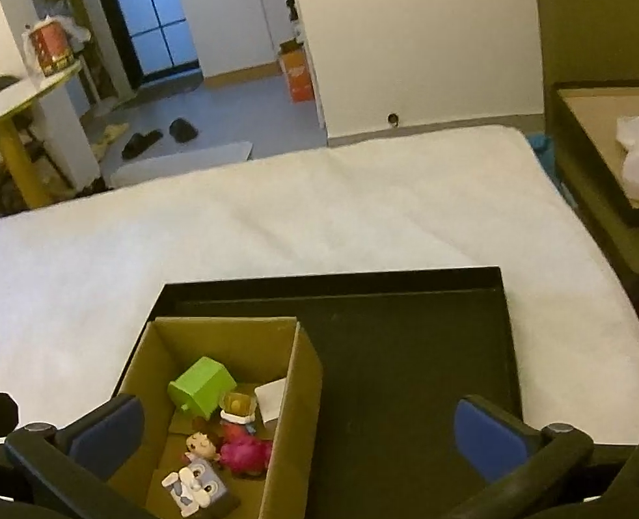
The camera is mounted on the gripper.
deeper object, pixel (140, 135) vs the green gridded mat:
Not visible
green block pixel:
(202, 385)
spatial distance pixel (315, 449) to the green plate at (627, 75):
Not in this picture
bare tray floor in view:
Yes
